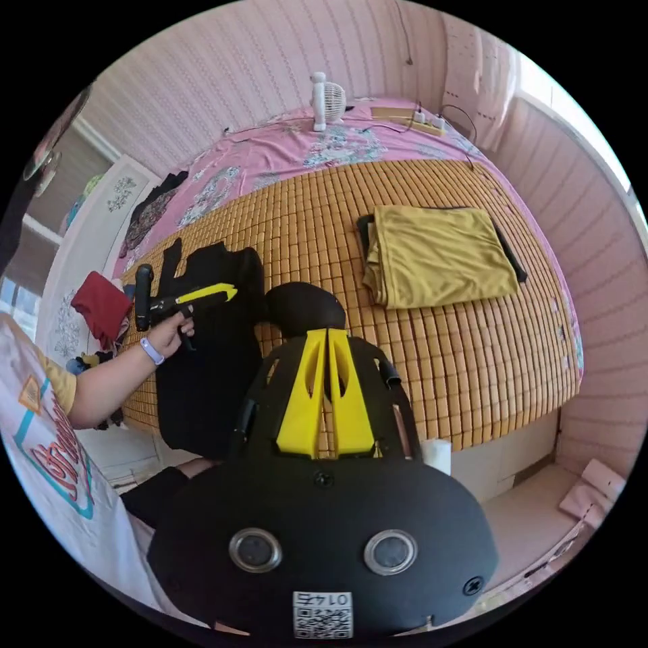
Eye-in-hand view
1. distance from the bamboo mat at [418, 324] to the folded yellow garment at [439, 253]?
5.4 in
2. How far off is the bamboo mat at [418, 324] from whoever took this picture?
11.6 in
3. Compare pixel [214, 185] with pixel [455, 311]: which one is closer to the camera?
pixel [455, 311]
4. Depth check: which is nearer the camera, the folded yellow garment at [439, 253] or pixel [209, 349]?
the folded yellow garment at [439, 253]
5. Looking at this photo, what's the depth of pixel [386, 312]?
12.4 in
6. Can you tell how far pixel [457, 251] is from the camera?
11.0 in
